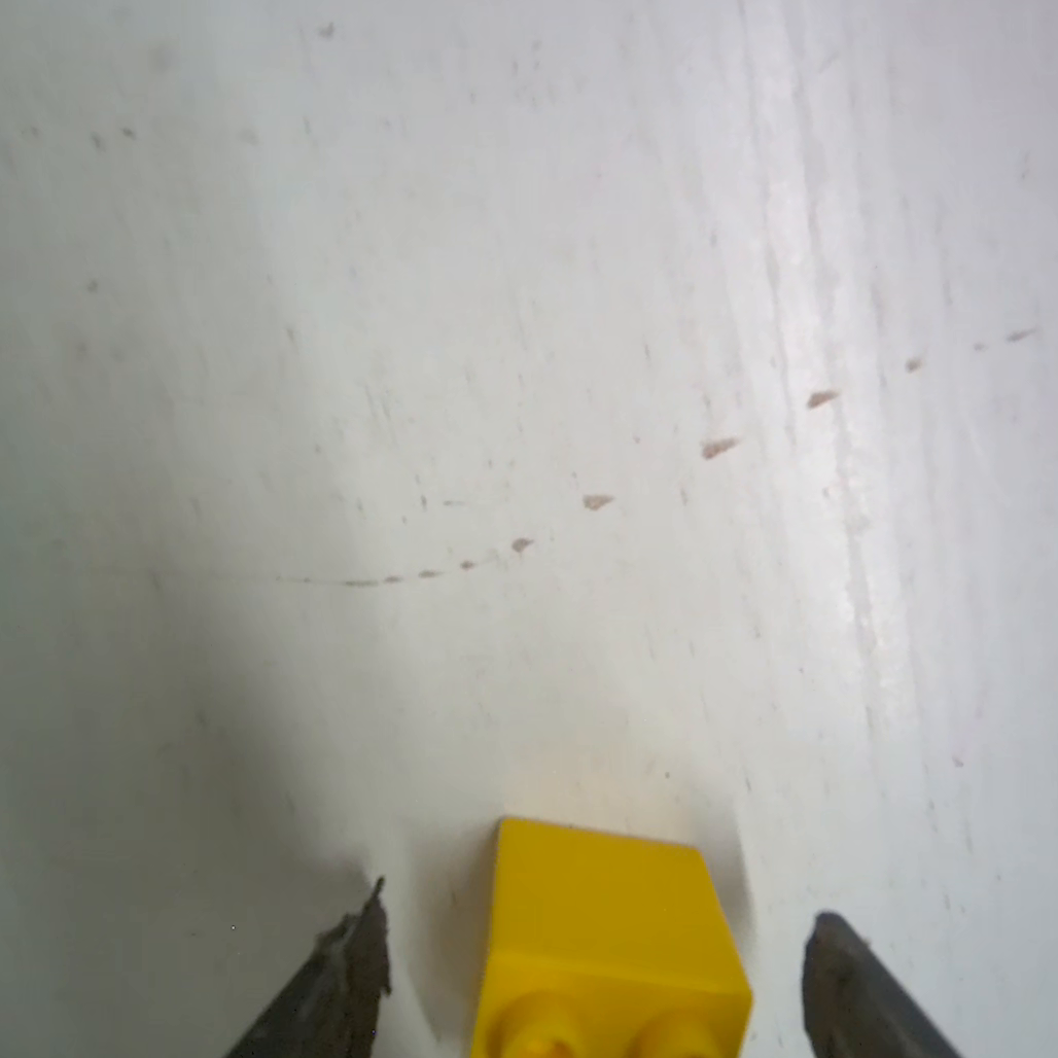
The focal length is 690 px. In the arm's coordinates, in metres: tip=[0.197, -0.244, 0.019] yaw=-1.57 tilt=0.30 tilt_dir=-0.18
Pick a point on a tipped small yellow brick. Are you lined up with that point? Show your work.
Tipped small yellow brick: at (610, 967)
Where the gripper would land: (598, 952)
Gap right in the image ≈ 0.001 m
Gap up in the image ≈ 0.010 m, ignoring height (the point only appears below the landing spot because of the viewpoint)
Image right, in the arm's axes = (cos(yaw), sin(yaw)) = (cos(-1.57), sin(-1.57)) = (0.001, -1.000)
Image up, in the arm's axes = (-sin(yaw), cos(yaw)) = (1.000, 0.001)
Move = gap right × image right + gap up × image up = 0.001 × (0.001, -1.000) + 0.010 × (1.000, 0.001) = (0.010, -0.001) m
Target = tip + move = (0.197, -0.244) + (0.010, -0.001) = (0.207, -0.245) m
Length of the move = √(0.010² + (-0.001)²) = 0.010 m
Lined up (within 0.02 m)? 0.010 < 0.02, so yes
